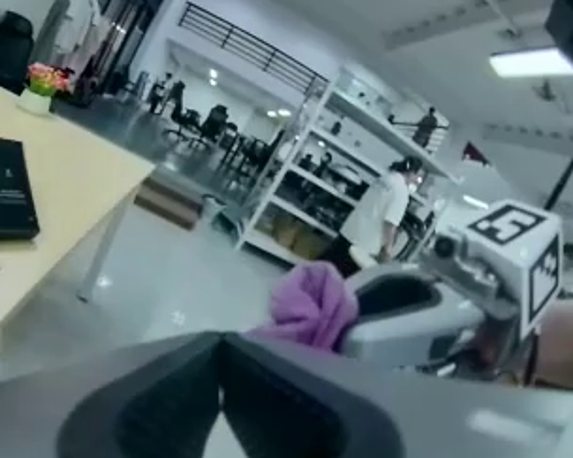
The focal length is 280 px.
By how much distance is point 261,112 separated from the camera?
4.83m

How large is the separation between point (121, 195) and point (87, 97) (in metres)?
3.69

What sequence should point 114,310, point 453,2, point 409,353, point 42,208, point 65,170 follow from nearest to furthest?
point 409,353, point 42,208, point 65,170, point 114,310, point 453,2

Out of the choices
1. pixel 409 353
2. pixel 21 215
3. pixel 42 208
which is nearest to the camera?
pixel 409 353

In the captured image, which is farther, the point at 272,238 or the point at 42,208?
the point at 272,238

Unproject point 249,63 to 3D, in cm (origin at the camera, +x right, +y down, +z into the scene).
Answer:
(-54.2, -290.7, 450.1)

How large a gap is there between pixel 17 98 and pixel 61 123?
0.25 meters

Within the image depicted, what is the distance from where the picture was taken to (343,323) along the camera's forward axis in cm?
17.4

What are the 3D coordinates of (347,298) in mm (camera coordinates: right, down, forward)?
(38, 42, 178)

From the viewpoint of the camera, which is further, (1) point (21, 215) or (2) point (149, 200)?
(2) point (149, 200)

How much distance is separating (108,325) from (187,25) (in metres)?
5.09

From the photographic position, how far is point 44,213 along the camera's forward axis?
1.222 ft

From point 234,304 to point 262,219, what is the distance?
1.25 meters

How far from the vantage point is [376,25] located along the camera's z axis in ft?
8.61

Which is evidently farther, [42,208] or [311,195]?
[311,195]

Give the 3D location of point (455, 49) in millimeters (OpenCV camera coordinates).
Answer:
(1642, -1575, 2280)

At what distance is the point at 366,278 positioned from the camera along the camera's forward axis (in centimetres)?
23.3

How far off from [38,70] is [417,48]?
3.00m

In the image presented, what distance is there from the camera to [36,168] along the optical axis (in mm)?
466

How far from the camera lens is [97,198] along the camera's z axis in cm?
53.7

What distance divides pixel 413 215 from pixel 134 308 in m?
2.85

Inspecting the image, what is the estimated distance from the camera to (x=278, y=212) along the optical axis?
10.001ft

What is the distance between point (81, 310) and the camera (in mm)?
1028
